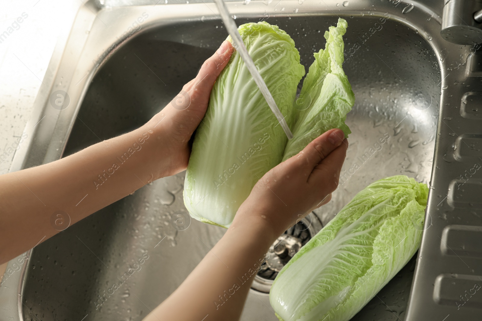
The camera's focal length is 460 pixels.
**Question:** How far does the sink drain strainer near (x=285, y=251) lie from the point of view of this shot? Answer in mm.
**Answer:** roughly 501 millimetres

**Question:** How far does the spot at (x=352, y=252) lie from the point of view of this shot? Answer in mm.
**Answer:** roughly 405 millimetres

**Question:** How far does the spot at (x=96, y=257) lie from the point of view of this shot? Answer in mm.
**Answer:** roughly 513 millimetres

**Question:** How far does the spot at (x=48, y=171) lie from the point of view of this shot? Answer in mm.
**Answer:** roughly 389 millimetres

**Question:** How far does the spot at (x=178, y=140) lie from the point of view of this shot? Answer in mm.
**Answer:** roughly 439 millimetres

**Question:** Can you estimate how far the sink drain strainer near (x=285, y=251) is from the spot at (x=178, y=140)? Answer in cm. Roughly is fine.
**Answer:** roughly 17 centimetres

